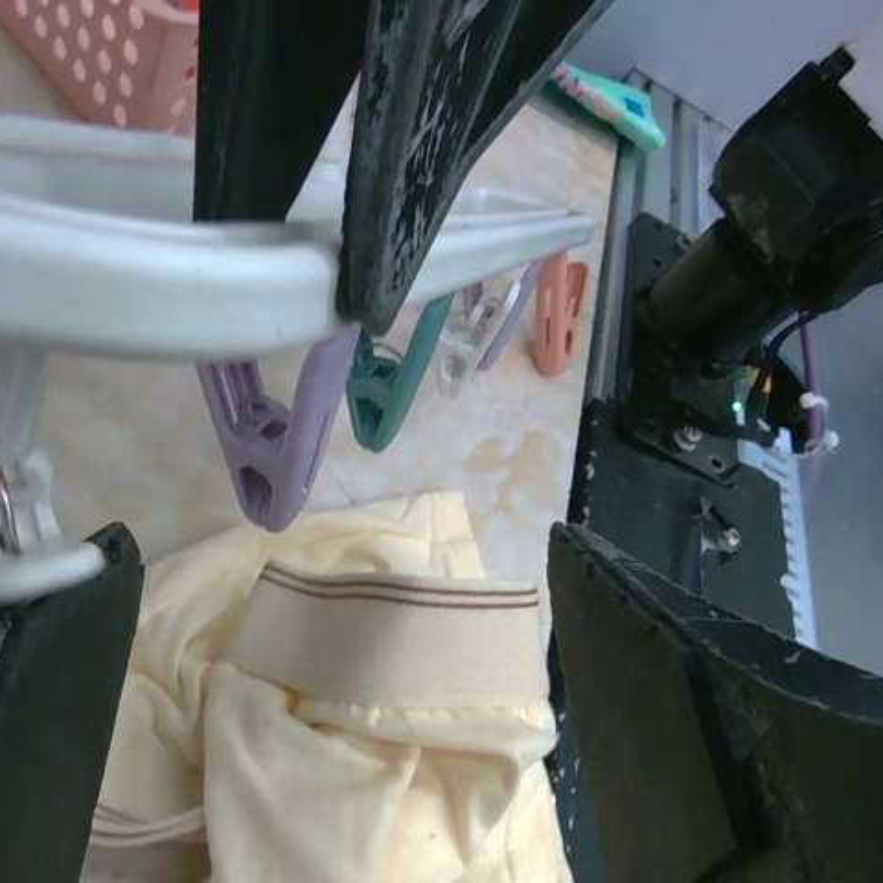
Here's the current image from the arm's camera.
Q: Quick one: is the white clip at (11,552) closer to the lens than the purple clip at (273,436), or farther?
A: closer
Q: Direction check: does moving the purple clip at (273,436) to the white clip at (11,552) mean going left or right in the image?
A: left
